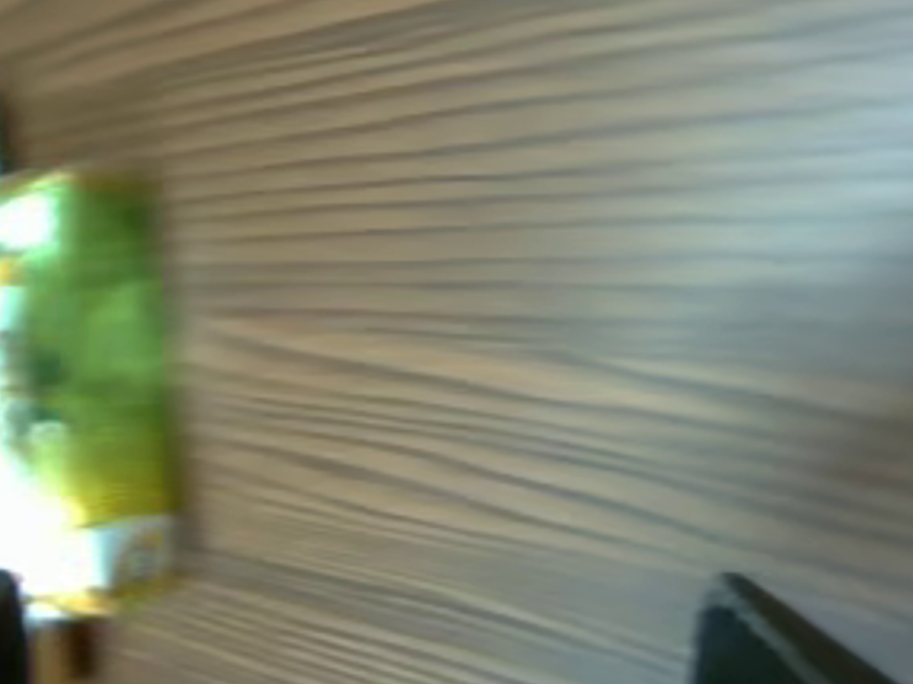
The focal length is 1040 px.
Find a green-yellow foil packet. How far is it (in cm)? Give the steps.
Pixel: (52, 237)
Endpoints: (46, 176), (80, 611)
Apparent size = sqrt((80 - 46)^2 + (611 - 176)^2) = 436 px
Real size: about 12.7 cm
Depth = focal length * real size / apparent size = 1040 * 12.7 / 436 = 30.3 cm
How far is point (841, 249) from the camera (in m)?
0.242
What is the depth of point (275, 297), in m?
0.316
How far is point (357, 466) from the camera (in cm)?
30.3
